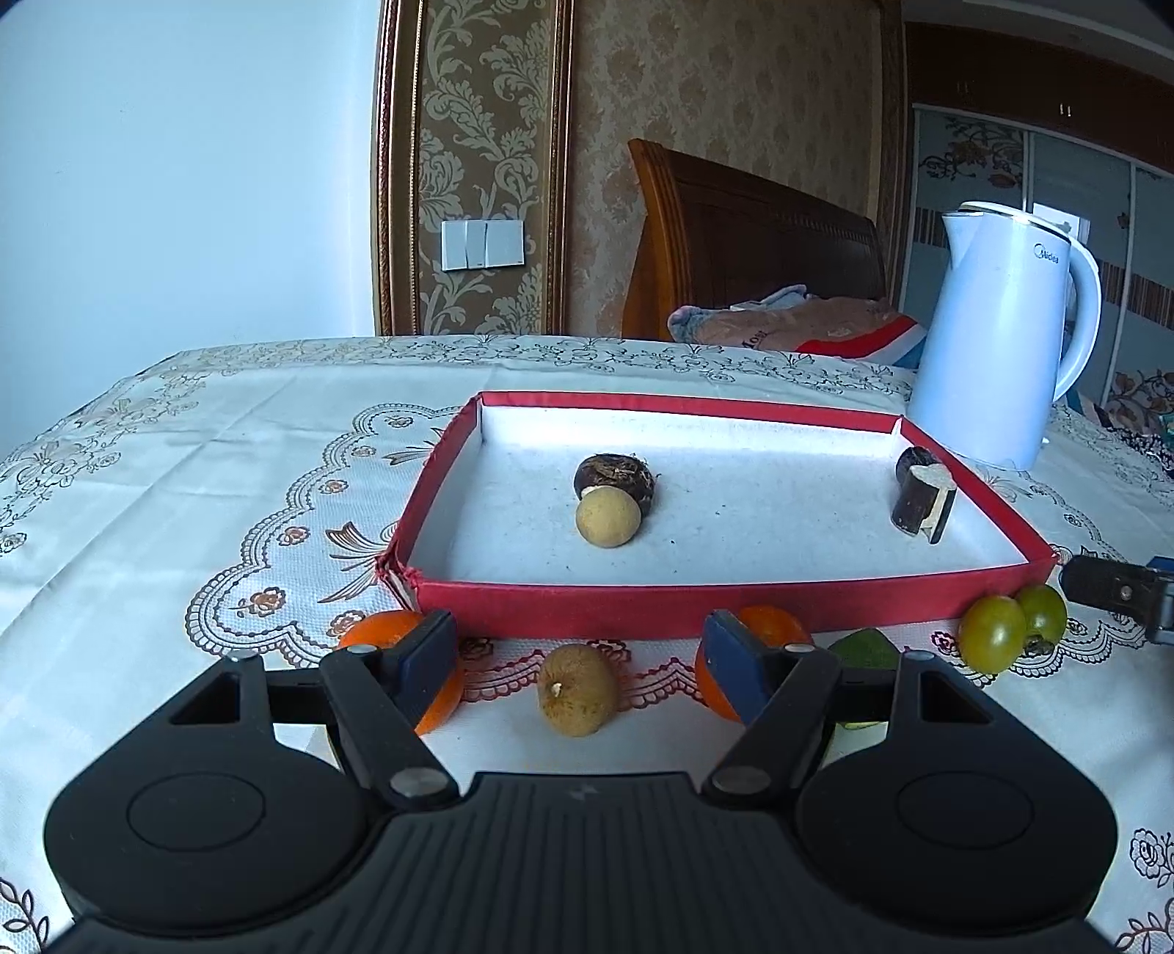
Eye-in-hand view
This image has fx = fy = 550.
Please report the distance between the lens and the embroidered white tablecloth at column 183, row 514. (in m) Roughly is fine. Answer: The embroidered white tablecloth sits about 0.26 m away.
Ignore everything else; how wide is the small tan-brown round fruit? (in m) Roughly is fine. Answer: My estimate is 0.03 m.
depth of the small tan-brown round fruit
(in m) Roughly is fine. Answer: That's 0.16 m.
